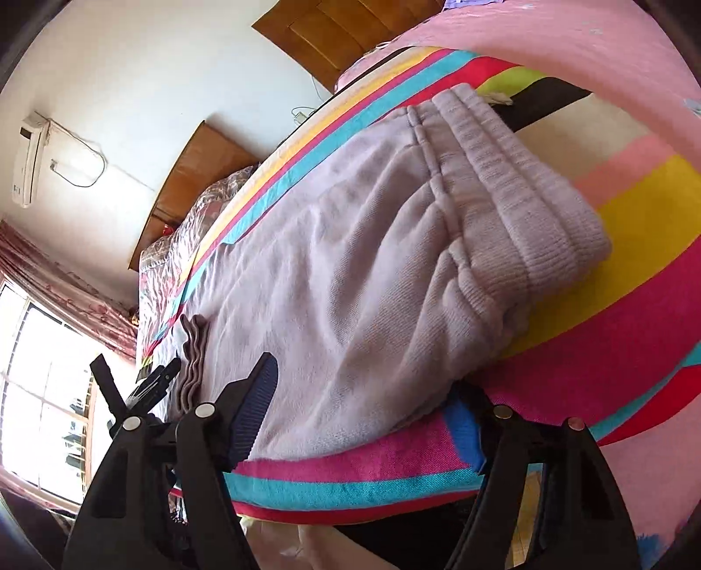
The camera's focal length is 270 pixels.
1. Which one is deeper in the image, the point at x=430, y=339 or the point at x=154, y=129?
point at x=154, y=129
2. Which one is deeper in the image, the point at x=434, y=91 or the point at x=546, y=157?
point at x=434, y=91
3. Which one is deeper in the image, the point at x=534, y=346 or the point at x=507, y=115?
point at x=507, y=115
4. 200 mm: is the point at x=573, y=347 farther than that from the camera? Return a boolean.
False
